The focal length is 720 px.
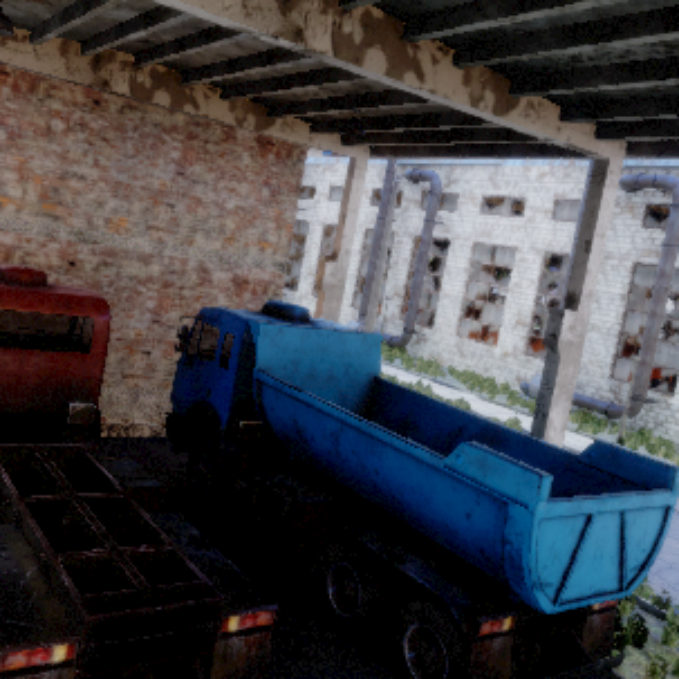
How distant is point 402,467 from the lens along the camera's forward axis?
953 centimetres

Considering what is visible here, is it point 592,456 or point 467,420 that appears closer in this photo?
point 592,456

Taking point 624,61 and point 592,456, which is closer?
point 624,61

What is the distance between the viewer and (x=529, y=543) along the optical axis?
25.9 ft

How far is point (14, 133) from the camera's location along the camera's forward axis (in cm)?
1374

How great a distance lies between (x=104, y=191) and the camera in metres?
15.1

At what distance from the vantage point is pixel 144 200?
51.6 ft

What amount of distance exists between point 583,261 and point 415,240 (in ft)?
97.5

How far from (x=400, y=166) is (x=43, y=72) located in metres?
32.4

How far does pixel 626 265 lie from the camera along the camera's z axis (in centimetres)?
3235

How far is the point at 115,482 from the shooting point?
9.40 metres

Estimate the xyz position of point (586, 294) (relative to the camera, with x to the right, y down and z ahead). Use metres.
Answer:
(4.30, -0.86, 13.22)

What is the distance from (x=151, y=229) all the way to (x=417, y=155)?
21.5ft

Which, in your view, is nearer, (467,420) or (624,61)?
(624,61)

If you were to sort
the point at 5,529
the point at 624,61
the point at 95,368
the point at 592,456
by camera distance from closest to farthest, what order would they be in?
the point at 5,529 < the point at 624,61 < the point at 592,456 < the point at 95,368

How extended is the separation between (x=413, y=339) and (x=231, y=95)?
28.1m

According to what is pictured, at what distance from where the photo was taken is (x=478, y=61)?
982 cm

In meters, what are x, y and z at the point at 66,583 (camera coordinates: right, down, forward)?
(-2.61, 2.29, 6.71)

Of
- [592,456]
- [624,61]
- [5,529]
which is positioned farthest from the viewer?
[592,456]

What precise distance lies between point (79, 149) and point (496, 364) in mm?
26881

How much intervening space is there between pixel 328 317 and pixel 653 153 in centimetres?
864

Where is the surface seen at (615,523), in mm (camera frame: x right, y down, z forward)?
(3157, 2100, 8908)

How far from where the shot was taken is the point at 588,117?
11.4 metres
